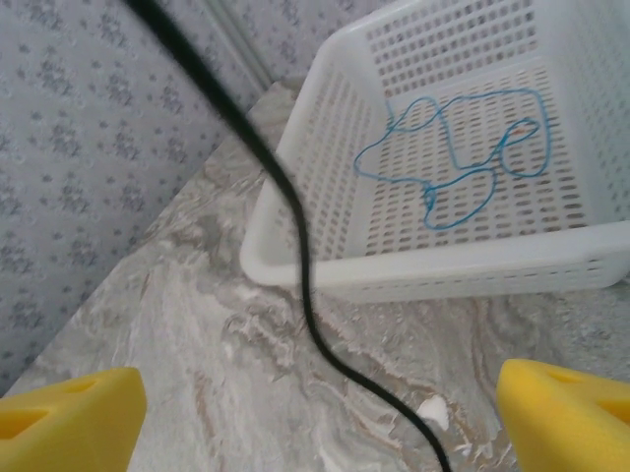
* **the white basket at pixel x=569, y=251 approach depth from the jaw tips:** 2.9 in
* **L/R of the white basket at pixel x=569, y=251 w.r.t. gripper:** right
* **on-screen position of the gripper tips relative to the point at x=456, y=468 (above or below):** above
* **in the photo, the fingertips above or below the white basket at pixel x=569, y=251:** below
